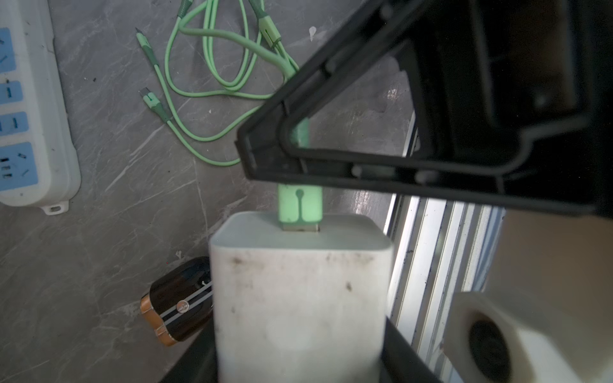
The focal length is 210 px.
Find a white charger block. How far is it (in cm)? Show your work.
Pixel: (301, 290)
Edges: (213, 297), (385, 297)
Span in the image = 385 − 213 = 172 px
Real span ≈ 4.9 cm
Distance from the camera = focal length × real span ÷ span in the image = 210 × 4.9 ÷ 172 = 6.0 cm
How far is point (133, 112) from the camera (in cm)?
21.0
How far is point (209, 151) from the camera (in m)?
0.214
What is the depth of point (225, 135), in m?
0.214
